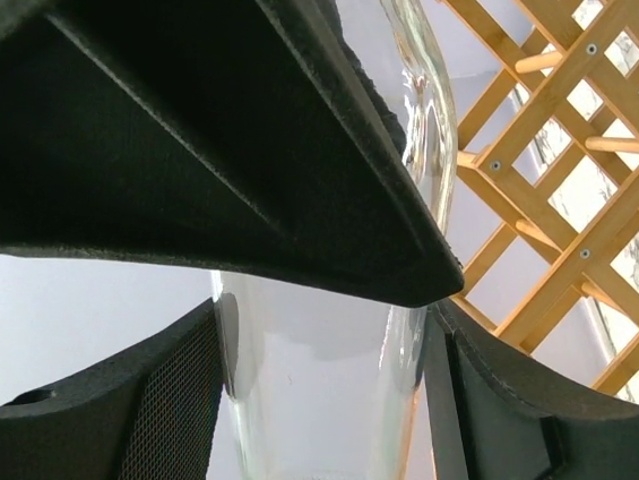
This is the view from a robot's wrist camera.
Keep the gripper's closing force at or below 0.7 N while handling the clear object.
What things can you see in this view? Black gripper parts, a clear object, a wooden lattice rack with pegs
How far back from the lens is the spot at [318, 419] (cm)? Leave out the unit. 12.7
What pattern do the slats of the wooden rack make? A crisscross diamond lattice
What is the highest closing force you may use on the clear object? 0.7 N
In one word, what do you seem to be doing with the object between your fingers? Holding
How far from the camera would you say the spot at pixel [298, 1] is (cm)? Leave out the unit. 6.3
